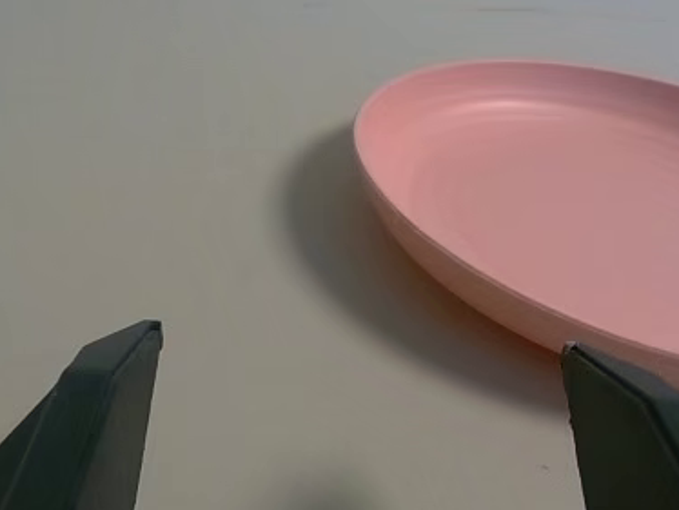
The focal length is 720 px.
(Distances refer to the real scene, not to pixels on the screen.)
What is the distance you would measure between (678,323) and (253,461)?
13.0 cm

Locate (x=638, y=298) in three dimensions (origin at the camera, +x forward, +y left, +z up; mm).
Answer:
(218, -89, -13)

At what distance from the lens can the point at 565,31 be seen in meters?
0.41

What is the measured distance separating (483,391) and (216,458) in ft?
0.23

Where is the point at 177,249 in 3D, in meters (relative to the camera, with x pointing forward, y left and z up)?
(0.229, 0.052, 0.002)

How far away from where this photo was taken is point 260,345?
19.9 centimetres

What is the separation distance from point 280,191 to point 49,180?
0.08m

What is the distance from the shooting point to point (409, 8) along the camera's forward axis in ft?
1.37

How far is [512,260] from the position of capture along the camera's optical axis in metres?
0.22

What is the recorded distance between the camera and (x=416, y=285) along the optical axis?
0.724 feet

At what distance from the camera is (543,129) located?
28.6 cm

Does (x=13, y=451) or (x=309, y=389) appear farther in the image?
(x=309, y=389)

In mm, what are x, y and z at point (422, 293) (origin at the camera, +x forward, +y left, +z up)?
(218, -25, -12)

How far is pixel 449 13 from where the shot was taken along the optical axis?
0.42 meters

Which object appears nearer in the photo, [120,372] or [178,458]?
[120,372]

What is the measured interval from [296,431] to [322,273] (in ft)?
0.20

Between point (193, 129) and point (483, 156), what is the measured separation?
4.58 inches

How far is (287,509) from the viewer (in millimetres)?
158

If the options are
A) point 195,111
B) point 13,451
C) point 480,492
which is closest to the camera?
point 13,451

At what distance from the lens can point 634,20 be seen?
0.42 meters

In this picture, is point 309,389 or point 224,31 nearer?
point 309,389

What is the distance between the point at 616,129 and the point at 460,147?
7.1 centimetres

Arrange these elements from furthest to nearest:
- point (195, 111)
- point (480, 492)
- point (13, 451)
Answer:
point (195, 111) > point (480, 492) > point (13, 451)
